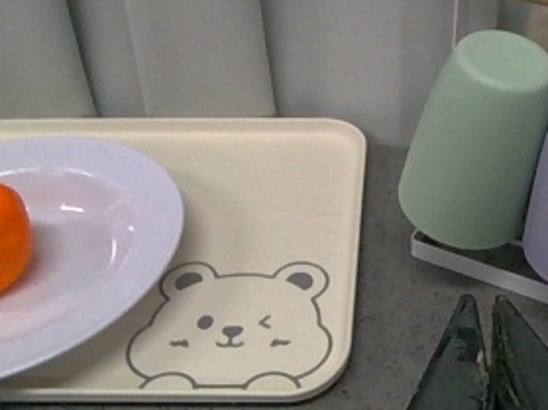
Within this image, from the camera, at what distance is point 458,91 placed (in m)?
0.391

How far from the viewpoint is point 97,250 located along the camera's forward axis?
53.5cm

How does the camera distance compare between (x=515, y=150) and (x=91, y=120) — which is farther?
(x=91, y=120)

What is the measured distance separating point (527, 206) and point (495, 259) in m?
0.075

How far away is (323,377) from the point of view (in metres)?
0.439

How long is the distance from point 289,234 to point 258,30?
0.161m

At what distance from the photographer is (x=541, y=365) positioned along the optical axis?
0.270ft

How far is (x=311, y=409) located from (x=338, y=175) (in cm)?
21.2

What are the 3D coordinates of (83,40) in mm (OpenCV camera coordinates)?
(-148, -131, 637)

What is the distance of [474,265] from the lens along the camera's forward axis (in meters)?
0.490

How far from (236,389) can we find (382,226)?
171 mm

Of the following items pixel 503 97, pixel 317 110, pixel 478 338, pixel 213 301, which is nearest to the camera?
pixel 478 338

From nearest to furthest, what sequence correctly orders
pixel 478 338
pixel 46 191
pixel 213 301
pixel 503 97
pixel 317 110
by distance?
pixel 478 338 → pixel 503 97 → pixel 213 301 → pixel 46 191 → pixel 317 110

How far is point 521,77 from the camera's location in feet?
1.242

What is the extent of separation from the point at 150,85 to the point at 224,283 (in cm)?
19.7

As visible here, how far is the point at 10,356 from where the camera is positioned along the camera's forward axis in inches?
17.31

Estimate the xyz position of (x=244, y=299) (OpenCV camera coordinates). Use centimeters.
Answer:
(-1.7, 5.8, 50.0)

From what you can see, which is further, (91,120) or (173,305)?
(91,120)

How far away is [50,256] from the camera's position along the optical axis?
539 mm

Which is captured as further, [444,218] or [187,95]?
[187,95]

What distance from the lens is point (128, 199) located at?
0.553m

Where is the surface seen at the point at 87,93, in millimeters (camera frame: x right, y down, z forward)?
(-149, -92, 661)

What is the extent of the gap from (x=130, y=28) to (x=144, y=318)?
22.5 cm
